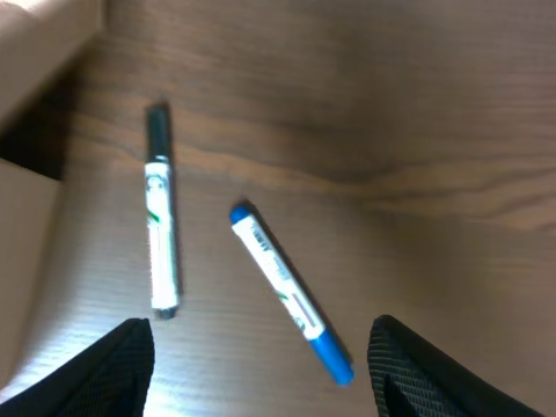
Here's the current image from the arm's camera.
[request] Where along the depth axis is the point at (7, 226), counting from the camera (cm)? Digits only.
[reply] 18.2
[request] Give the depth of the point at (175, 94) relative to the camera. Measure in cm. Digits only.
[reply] 25.9
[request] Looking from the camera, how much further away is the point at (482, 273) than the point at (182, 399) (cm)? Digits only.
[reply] 4.9
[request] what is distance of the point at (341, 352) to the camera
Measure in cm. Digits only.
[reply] 25.8
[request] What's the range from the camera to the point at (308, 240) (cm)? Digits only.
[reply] 27.1
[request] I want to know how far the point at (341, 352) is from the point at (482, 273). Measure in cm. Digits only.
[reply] 12.9
